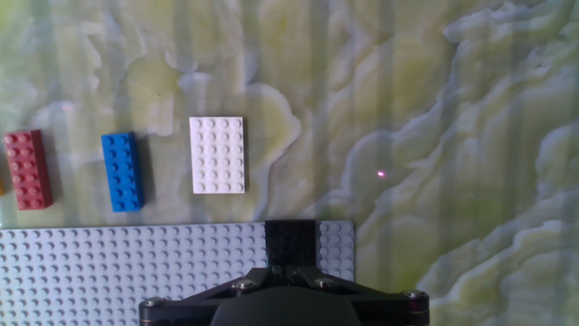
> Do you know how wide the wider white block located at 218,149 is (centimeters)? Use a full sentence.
To fit around the wider white block located at 218,149, the fingers should spread 3 cm.
